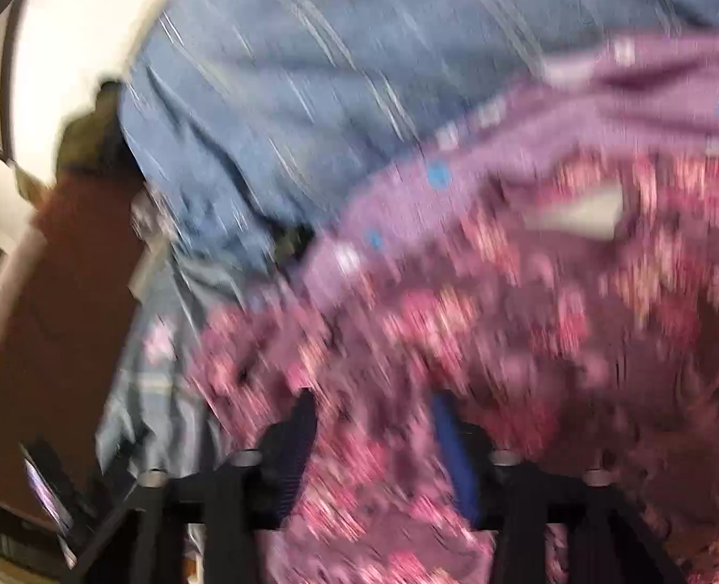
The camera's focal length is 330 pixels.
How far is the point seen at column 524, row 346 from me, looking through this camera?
6 inches
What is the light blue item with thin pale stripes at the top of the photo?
It is a piece of blue striped fabric.
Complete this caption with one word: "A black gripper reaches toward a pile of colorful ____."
Fabric
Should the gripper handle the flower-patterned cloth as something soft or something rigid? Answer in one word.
Soft
